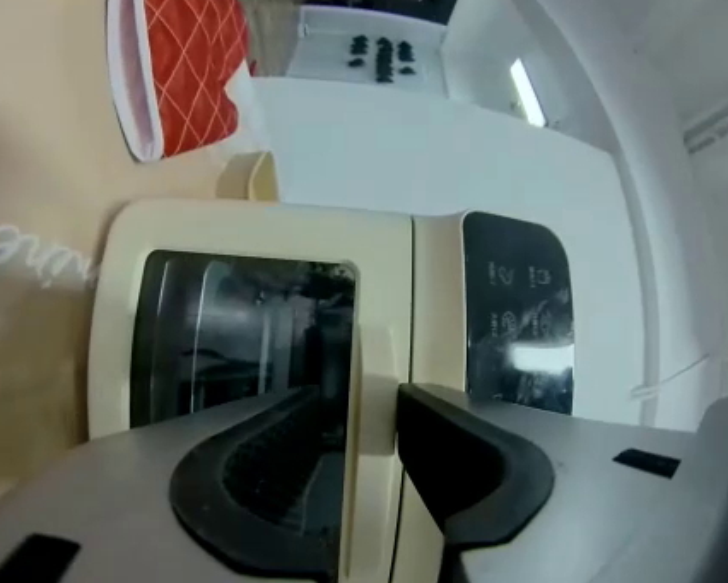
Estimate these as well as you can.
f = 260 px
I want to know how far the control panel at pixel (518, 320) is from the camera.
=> About 112 mm
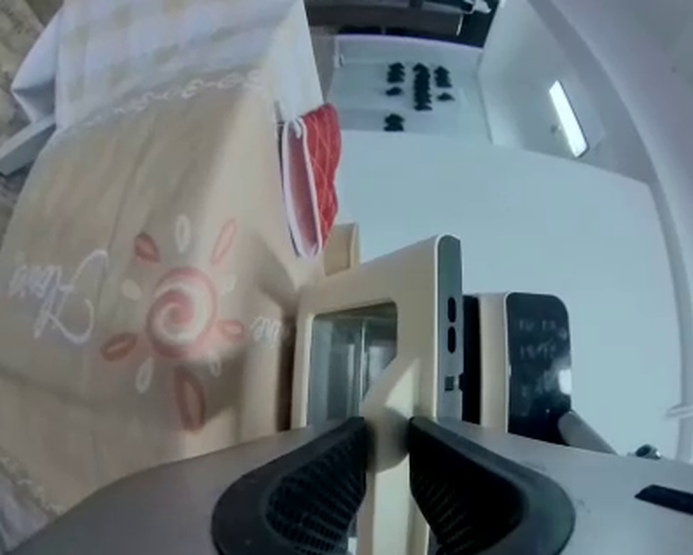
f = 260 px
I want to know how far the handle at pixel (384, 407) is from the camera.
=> About 98 mm
